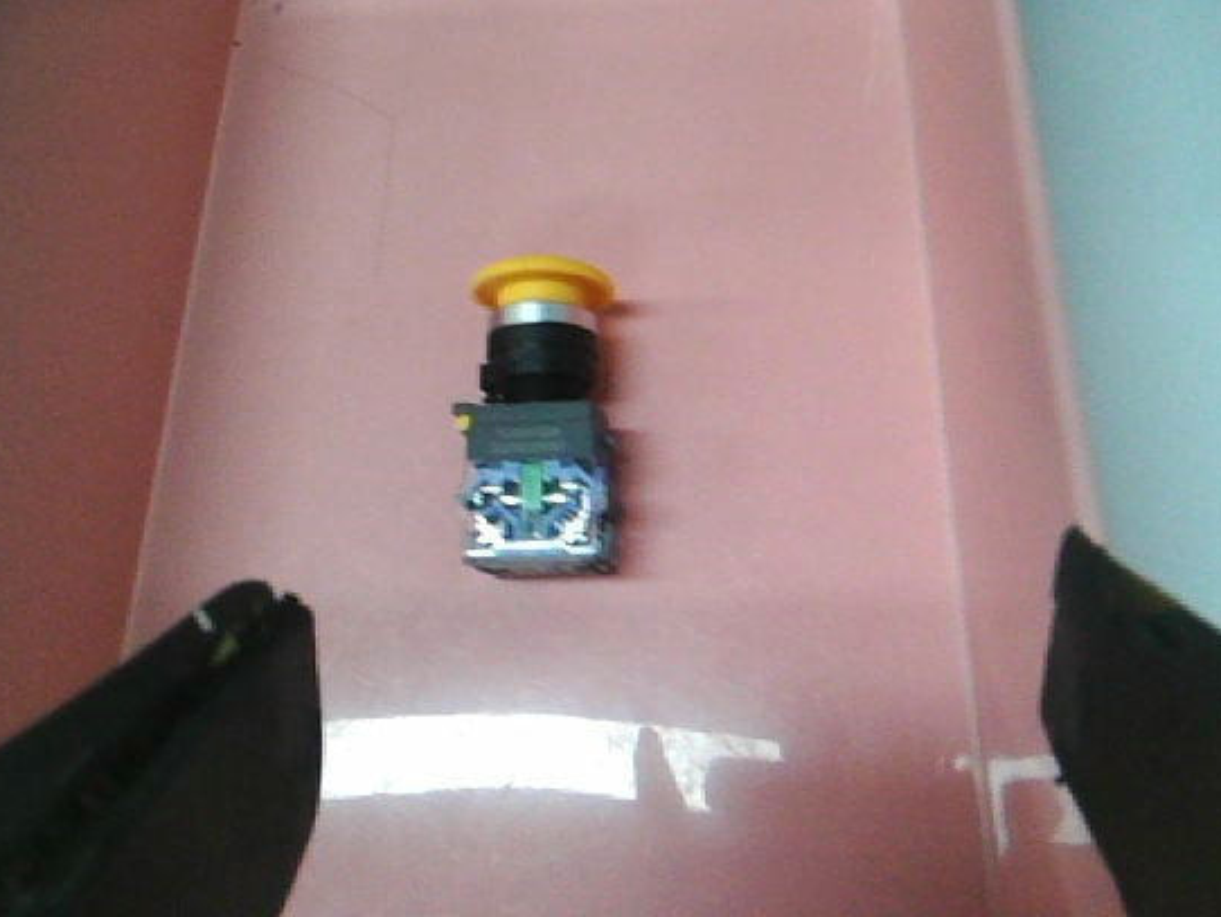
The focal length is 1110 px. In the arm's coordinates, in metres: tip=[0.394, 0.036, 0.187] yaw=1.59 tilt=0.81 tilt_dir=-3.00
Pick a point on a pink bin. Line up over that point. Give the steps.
Pink bin: at (269, 84)
Spot straight below the gripper: (770, 778)
Error right in the picture ~ -0.147 m
Error up in the picture ~ 0.212 m
Picture right, in the arm's axes = (cos(yaw), sin(yaw)) = (cos(1.59), sin(1.59)) = (-0.019, 1.000)
Picture up, in the arm's axes = (-sin(yaw), cos(yaw)) = (-1.000, -0.019)
Move = error right * picture right + error up * picture up = -0.147 * (-0.019, 1.000) + 0.212 * (-1.000, -0.019) = (-0.209, -0.151) m
Goal = tip + move = (0.394, 0.036) + (-0.209, -0.151) = (0.185, -0.115) m
Distance to move = sqrt((-0.209)**2 + (-0.151)**2) = 0.258 m
Lined up already (within 0.02 m)? 0.258 >= 0.02, so no
